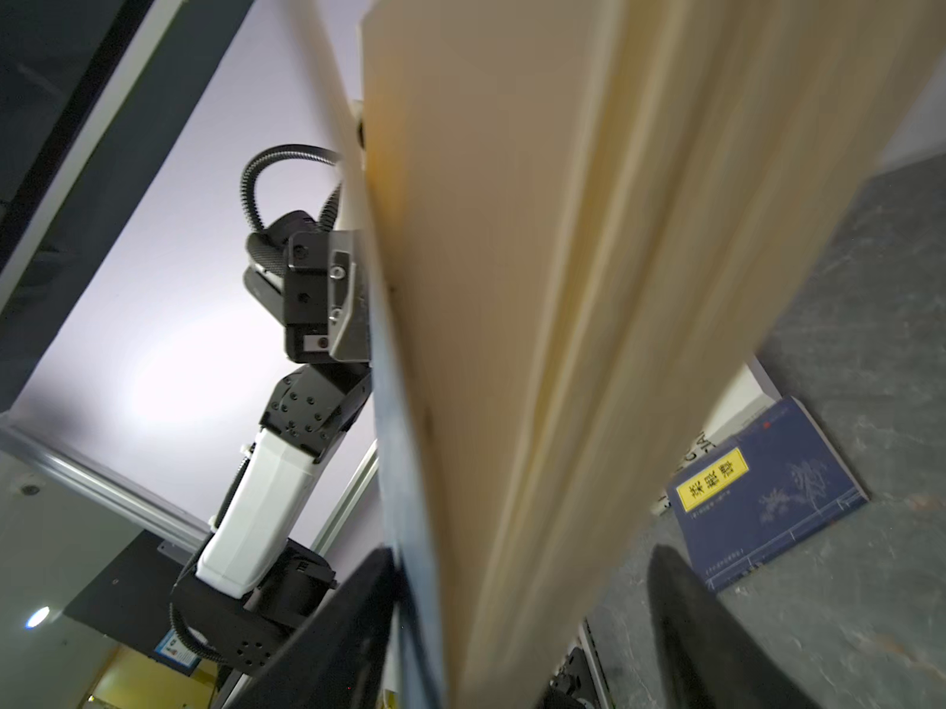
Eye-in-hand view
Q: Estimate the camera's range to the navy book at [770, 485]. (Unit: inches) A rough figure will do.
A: 16
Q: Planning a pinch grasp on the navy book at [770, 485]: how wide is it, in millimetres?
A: 128
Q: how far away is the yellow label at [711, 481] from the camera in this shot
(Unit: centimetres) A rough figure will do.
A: 48
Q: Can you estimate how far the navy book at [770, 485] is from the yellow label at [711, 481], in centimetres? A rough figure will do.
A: 7
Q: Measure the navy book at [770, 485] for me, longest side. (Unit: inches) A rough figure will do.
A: 7
